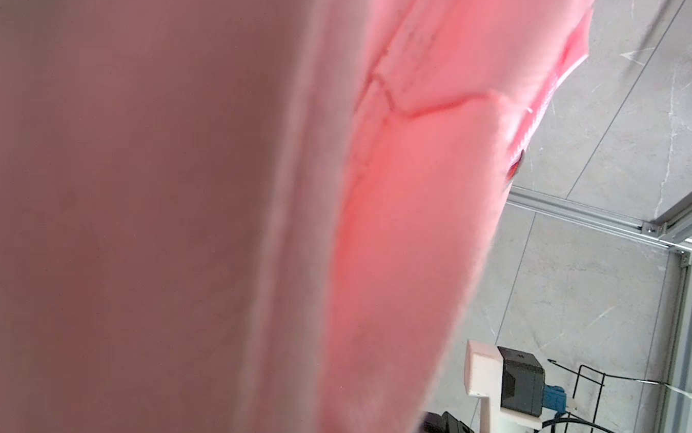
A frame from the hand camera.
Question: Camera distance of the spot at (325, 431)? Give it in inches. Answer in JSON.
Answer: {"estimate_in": 3.0}

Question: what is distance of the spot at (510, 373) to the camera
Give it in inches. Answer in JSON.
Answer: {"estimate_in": 9.8}

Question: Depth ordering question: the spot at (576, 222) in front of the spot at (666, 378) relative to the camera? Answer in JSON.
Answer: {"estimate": false}

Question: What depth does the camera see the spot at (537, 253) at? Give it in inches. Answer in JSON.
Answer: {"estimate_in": 35.2}

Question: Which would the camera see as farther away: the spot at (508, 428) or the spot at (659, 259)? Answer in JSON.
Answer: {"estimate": "spot at (659, 259)"}

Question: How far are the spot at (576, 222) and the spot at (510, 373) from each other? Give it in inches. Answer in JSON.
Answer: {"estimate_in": 30.8}

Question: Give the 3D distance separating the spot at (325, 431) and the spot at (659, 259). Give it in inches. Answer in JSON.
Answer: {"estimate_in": 39.8}

